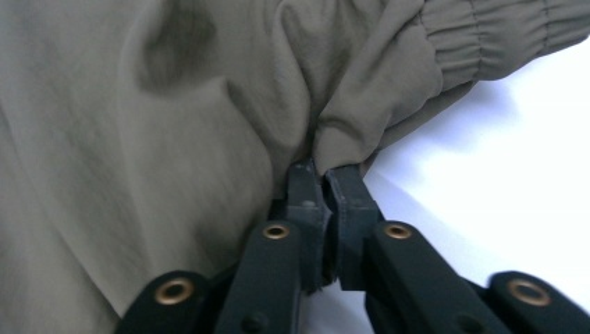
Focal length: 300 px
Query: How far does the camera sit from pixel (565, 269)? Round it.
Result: 12 cm
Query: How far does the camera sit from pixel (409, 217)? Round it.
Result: 14 cm
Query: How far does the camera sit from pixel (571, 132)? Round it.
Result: 14 cm
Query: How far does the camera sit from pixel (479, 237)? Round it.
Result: 13 cm
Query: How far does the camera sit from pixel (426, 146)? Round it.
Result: 14 cm
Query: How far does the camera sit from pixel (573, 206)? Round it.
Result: 13 cm
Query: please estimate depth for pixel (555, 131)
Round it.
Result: 14 cm
